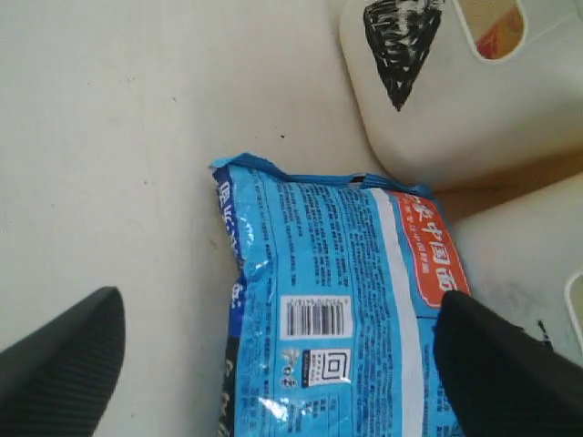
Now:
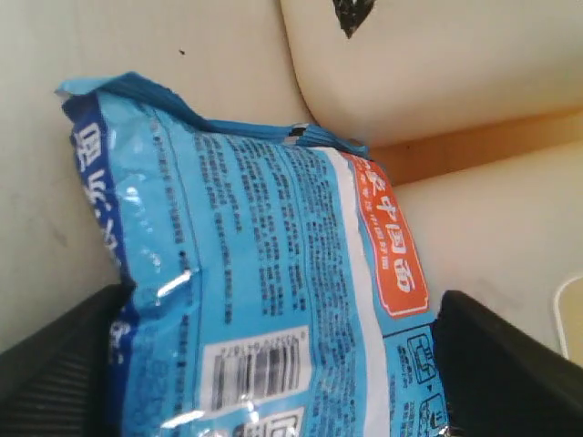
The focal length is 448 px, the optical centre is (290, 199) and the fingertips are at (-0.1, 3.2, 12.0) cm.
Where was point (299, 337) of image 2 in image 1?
[343, 302]
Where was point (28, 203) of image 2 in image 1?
[197, 225]
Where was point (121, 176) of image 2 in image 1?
[239, 207]
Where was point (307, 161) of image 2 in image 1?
[353, 196]
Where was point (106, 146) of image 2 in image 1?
[231, 192]
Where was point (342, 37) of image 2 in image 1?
[395, 111]
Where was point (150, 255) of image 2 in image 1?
[251, 246]
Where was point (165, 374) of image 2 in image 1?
[261, 310]
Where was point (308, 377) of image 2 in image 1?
[350, 329]
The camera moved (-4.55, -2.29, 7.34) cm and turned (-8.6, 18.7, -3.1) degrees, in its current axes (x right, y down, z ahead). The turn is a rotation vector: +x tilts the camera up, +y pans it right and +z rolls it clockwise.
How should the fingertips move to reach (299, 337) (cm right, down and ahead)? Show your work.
In image 1: (343, 302)
Lens distortion: small
Without the rotation = (343, 302) rotated by (8.6, -18.7, 3.1) degrees = (192, 232)
Disparity in x = 192 − 299 = -107 px
Pixels from centre = 192 − 290 = -98 px
Depth = (focal length × move right − pixels from centre × move ahead) / disparity = (448 × (-4.55) − (-98) × 7.34) / (-107) = (-2038.4 − (-719.32)) / (-107) = -1319.08 / (-107) = 12.3 cm
Right of the camera = (x − centre x) × depth / focal length = (299 − 290) × 12.3 / 448 = 0.2 cm
Down from the camera = (y − centre y) × depth / focal length = (337 − 199) × 12.3 / 448 = 3.8 cm
Offset = (right, down, depth) − fingertips = (0.2, 3.8, 12.3) − (-0.1, 3.2, 12.0) = (0.3, 0.6, 0.3) cm
Is that point where the fingertips would close? yes
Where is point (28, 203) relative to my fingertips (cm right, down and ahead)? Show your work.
In image 1: (197, 225)
Lens distortion: small
Without the rotation = (197, 225) rotated by (8.6, -18.7, 3.1) degrees = (26, 146)
Disparity in y = 146 − 203 = -57 px
Pixels from centre = 146 − 199 = -53 px
Depth = (focal length × move down − pixels from centre × move ahead) / disparity = (448 × (-2.29) − (-53) × 7.34) / (-57) = (-1025.92 − (-389.02)) / (-57) = -636.9 / (-57) = 11.2 cm
Right of the camera = (x − centre x) × depth / focal length = (28 − 290) × 11.2 / 448 = -6.5 cm
Down from the camera = (y − centre y) × depth / focal length = (203 − 199) × 11.2 / 448 = 0.1 cm
Offset = (right, down, depth) − fingertips = (-6.5, 0.1, 11.2) − (-0.1, 3.2, 12.0) = (-6.4, -3.1, -0.8) cm
Is that point where the fingertips would close? no
